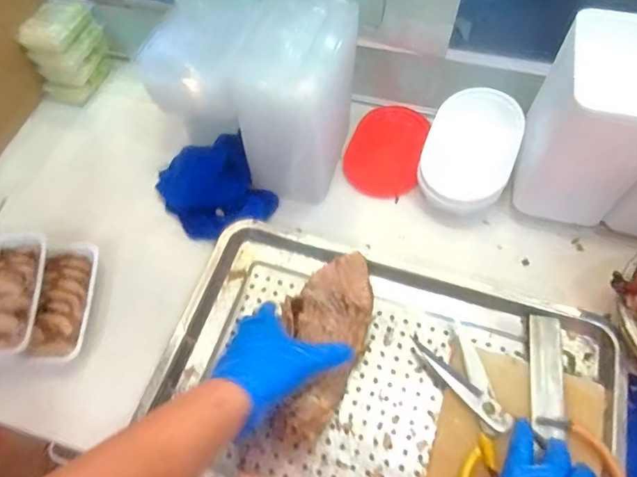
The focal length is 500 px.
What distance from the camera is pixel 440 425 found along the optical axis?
21.59 inches

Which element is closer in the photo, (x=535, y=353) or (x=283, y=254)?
(x=535, y=353)

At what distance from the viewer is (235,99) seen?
619mm

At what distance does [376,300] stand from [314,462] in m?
0.199

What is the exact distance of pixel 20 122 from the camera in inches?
31.15

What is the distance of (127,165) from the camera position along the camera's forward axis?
2.458 feet

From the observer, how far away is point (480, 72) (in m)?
0.790

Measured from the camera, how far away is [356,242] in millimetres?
704

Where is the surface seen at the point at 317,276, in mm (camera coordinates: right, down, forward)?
(-2, 43, 581)

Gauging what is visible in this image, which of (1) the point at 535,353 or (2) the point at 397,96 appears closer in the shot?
(1) the point at 535,353

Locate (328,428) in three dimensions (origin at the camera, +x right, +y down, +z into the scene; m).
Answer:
(0.010, 0.206, 0.549)

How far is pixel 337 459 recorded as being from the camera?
0.536 m

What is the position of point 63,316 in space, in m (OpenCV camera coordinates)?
(-0.320, 0.097, 0.617)

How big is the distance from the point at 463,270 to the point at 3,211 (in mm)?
668

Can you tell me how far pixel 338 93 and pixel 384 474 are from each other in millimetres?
468

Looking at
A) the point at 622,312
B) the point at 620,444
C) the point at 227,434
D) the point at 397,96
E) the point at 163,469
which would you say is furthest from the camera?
the point at 397,96

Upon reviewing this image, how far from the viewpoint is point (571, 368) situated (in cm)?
58.1

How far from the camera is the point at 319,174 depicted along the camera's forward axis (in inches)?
28.72

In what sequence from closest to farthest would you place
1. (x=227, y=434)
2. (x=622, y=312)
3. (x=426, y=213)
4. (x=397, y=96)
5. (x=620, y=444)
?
(x=227, y=434)
(x=620, y=444)
(x=622, y=312)
(x=426, y=213)
(x=397, y=96)

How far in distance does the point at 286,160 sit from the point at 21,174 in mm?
406

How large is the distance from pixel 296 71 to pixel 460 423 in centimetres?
43.5

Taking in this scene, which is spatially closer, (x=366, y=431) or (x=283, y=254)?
(x=366, y=431)

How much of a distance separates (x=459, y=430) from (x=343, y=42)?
18.21 inches
